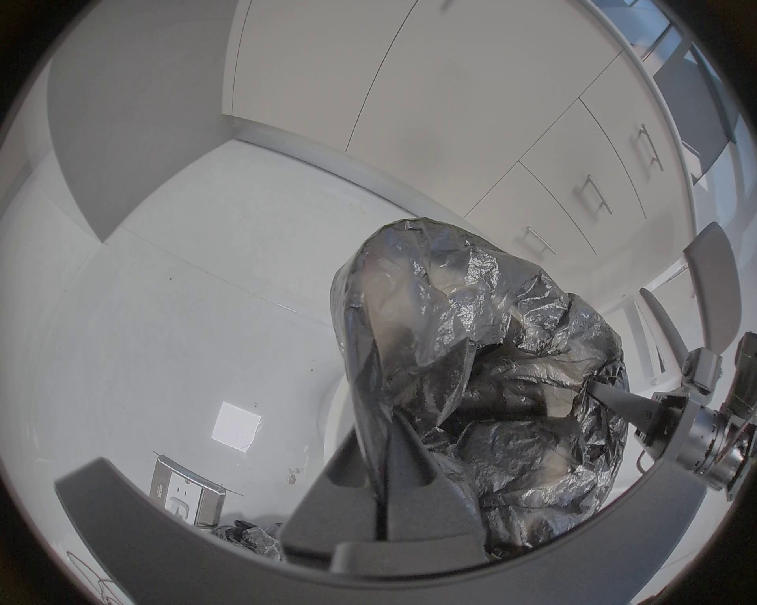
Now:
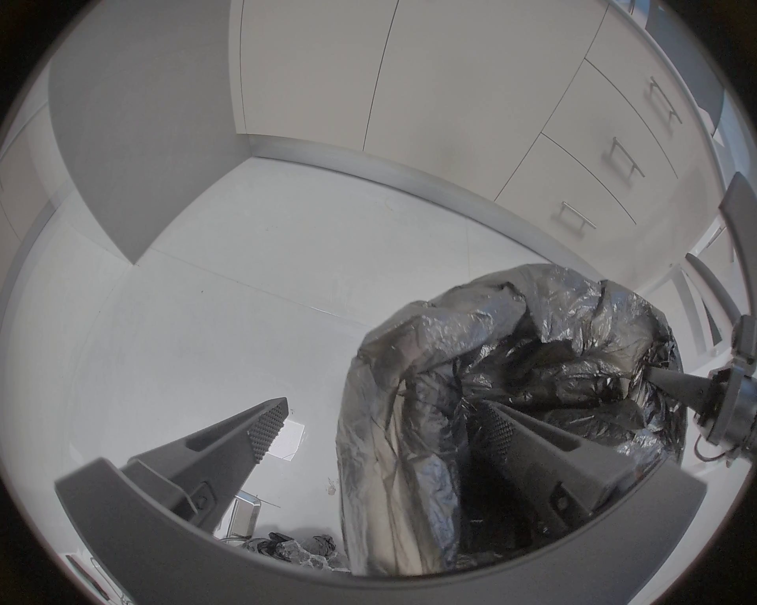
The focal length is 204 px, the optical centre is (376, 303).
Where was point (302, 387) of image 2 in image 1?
[264, 382]
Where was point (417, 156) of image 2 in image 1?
[397, 165]
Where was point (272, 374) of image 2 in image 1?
[236, 367]
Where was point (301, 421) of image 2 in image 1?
[259, 413]
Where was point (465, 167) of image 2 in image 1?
[441, 183]
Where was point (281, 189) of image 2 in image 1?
[258, 178]
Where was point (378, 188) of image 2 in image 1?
[354, 189]
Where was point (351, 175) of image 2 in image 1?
[330, 172]
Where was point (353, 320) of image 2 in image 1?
[317, 319]
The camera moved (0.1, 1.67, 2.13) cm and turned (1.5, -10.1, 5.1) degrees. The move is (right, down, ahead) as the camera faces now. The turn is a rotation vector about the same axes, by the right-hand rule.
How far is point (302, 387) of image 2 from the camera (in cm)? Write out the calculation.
In image 1: (264, 382)
Lens distortion: too large to triangulate
Depth by eye ≈ 28.0 cm
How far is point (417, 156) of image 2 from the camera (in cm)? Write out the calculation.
In image 1: (397, 165)
Lens distortion: too large to triangulate
Depth by eye ≈ 44.1 cm
